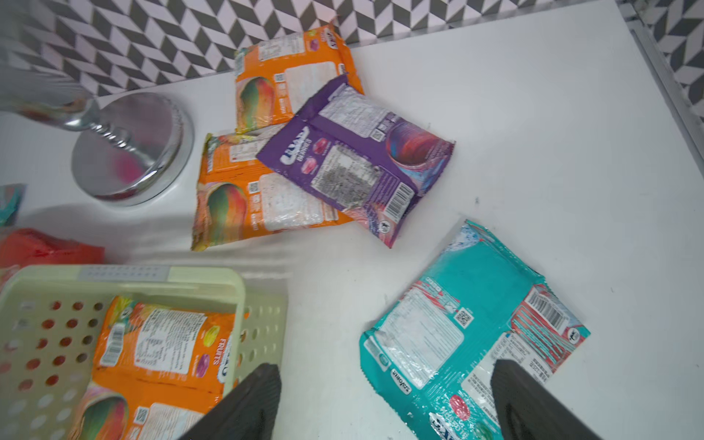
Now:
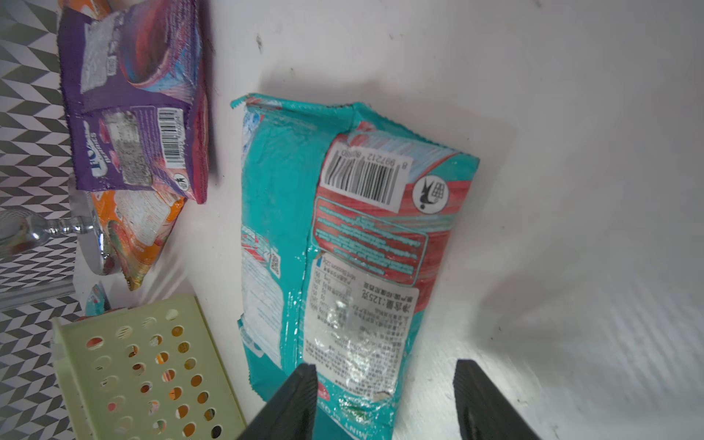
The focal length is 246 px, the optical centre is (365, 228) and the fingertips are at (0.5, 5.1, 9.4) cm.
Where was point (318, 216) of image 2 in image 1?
[518, 313]
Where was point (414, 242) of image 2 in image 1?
[561, 351]
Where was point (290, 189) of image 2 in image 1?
[500, 289]
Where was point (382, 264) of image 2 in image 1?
[546, 354]
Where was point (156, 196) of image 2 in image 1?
[322, 207]
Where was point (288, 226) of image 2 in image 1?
[488, 305]
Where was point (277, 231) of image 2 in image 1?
[476, 302]
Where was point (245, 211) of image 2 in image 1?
[440, 273]
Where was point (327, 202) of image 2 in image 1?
[526, 310]
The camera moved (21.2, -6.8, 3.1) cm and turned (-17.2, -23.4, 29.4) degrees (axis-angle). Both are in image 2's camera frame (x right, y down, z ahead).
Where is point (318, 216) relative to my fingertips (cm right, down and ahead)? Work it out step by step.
Match in image 1: (518, 313)
Lens distortion: small
Corrected for the turn = (518, 313) rotated by (17.2, 23.4, -29.4) degrees = (730, 100)
Parallax in x = 730 - 318 = 412 px
Pixels from centre = 730 - 365 = 365 px
Depth = (focal length * move right - pixels from centre * move ahead) / parallax = (246 * 21.2 - 365 * 3.1) / 412 = (5215.2 - 1131.5) / 412 = 4083.7 / 412 = 9.9 cm
Right of the camera = (x - centre x) * depth / focal length = (318 - 365) * 9.9 / 246 = -1.9 cm
Down from the camera = (y - centre y) * depth / focal length = (216 - 228) * 9.9 / 246 = -0.5 cm
Offset = (right, down, depth) - fingertips = (-1.9, -0.5, 9.9) - (0.5, 5.1, 9.4) = (-2.4, -5.6, 0.5) cm
If I closed now, would that point be between the fingertips? no
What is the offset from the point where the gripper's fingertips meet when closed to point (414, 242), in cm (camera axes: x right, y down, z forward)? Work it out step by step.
Match in image 1: (561, 351)
Lens distortion: small
Corrected for the turn = (561, 351) rotated by (17.2, 23.4, -29.4) degrees = (850, 112)
Parallax in x = 850 - 414 = 436 px
Pixels from centre = 850 - 365 = 485 px
Depth = (focal length * move right - pixels from centre * move ahead) / parallax = (246 * 21.2 - 485 * 3.1) / 436 = (5215.2 - 1503.5) / 436 = 3711.7 / 436 = 8.5 cm
Right of the camera = (x - centre x) * depth / focal length = (414 - 365) * 8.5 / 246 = 1.7 cm
Down from the camera = (y - centre y) * depth / focal length = (242 - 228) * 8.5 / 246 = 0.5 cm
Offset = (right, down, depth) - fingertips = (1.7, 0.5, 8.5) - (0.5, 5.1, 9.4) = (1.2, -4.6, -0.9) cm
If I closed now, would that point be between the fingertips? no
